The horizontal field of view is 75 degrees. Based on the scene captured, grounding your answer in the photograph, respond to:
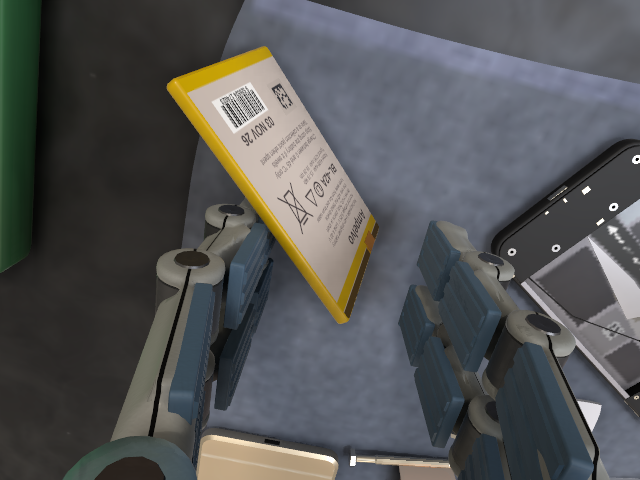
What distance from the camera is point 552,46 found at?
0.154 m

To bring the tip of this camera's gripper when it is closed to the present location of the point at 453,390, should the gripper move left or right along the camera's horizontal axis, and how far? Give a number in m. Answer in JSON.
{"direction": "right", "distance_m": 0.028}

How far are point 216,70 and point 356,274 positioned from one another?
0.258 feet

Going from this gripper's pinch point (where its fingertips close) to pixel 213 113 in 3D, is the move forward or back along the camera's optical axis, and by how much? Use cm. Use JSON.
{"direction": "back", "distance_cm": 3.5}

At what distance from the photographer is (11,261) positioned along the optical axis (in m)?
0.181

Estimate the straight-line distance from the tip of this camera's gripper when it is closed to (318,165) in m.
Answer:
0.045

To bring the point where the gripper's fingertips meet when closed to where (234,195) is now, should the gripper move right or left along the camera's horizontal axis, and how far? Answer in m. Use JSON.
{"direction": "left", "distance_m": 0.046}

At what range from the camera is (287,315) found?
20.2 centimetres

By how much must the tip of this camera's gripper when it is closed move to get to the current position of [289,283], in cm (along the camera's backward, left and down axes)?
(-4.8, 2.3, 0.4)

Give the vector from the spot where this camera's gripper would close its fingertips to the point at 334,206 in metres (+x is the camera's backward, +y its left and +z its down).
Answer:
(-0.004, 0.004, -0.028)

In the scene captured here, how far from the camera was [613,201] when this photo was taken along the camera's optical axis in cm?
16.6

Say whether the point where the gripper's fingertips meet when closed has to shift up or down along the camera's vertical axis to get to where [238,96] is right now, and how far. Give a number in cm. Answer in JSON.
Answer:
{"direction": "up", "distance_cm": 5.9}

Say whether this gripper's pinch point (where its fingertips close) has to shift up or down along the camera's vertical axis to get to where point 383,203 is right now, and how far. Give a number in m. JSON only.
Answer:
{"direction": "up", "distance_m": 0.032}

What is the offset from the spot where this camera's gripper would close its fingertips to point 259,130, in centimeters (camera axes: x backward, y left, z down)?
(1.9, 2.7, -5.0)

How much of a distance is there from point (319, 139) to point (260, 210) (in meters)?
0.056

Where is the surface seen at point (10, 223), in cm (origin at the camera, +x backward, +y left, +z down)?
(-17.3, 12.8, -0.7)

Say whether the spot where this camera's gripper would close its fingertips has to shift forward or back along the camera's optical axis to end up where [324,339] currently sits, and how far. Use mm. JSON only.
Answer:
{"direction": "forward", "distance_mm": 59}

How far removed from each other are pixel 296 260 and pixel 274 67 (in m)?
0.075

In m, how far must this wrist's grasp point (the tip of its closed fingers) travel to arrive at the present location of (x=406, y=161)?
0.059

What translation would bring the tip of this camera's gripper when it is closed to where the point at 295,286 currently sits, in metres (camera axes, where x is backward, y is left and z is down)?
(-0.048, 0.020, 0.006)
